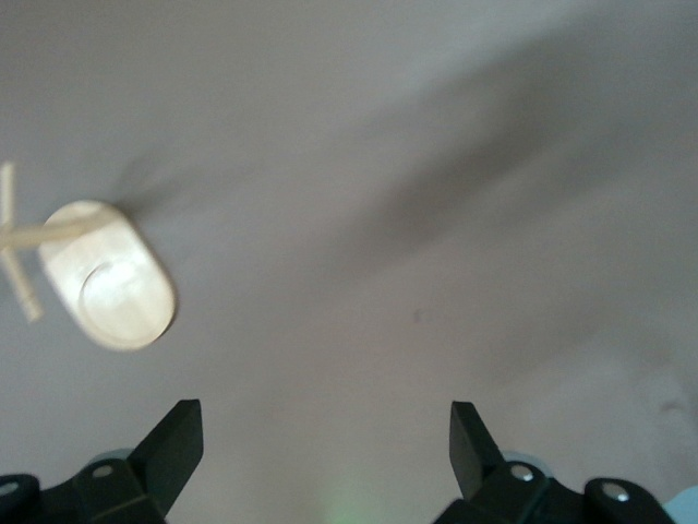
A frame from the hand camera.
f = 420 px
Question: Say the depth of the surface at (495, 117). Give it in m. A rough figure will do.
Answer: 0.60

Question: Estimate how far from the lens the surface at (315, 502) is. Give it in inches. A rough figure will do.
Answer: 27

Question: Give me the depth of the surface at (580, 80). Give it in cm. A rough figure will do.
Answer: 60

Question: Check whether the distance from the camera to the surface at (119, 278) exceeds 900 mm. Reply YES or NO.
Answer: NO.

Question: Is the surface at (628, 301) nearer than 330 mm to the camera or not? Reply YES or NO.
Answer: NO.

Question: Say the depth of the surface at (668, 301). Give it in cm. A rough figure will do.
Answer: 66

